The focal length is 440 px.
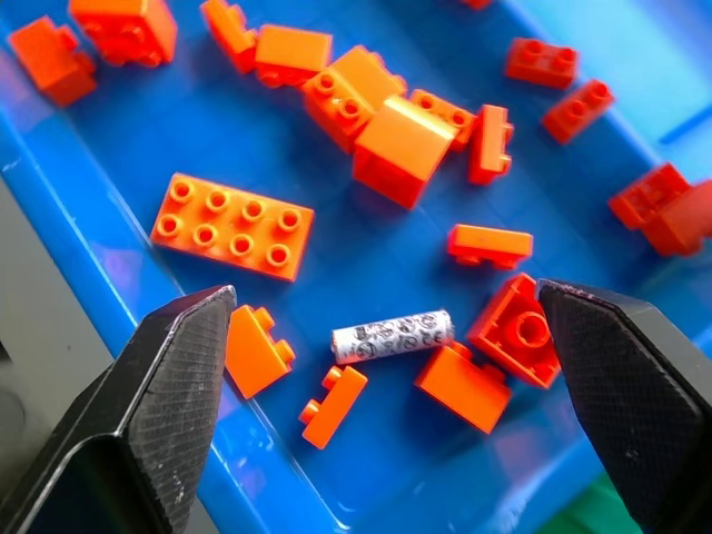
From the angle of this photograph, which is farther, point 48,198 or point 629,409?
point 48,198

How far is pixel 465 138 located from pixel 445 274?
0.060 meters

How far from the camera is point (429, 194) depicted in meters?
0.193

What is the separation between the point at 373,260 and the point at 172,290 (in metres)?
0.083

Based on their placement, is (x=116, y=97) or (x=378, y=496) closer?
(x=378, y=496)

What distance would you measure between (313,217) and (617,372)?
0.135 m

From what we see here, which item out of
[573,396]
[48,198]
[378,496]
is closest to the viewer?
[573,396]

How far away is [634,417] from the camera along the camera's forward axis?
0.223 ft

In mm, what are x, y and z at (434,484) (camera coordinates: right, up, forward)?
(30, -79, 158)

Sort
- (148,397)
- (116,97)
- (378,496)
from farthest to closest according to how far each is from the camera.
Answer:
(116,97)
(378,496)
(148,397)

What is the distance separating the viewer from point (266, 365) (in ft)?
0.532

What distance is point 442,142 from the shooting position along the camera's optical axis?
0.167 meters

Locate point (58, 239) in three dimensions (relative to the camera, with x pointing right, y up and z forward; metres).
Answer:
(-0.089, 0.008, 0.132)

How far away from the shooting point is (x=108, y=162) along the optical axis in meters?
0.193

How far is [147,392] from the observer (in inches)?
2.40

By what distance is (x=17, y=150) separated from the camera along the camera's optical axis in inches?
5.46

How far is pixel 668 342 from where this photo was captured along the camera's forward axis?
0.215 ft

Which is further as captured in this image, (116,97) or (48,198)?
(116,97)

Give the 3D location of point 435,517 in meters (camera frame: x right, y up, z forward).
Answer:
(0.027, -0.081, 0.141)

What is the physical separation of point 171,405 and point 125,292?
0.268ft

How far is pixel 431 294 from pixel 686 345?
0.392ft

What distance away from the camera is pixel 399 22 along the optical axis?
0.212 m

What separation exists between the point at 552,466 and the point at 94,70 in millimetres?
237
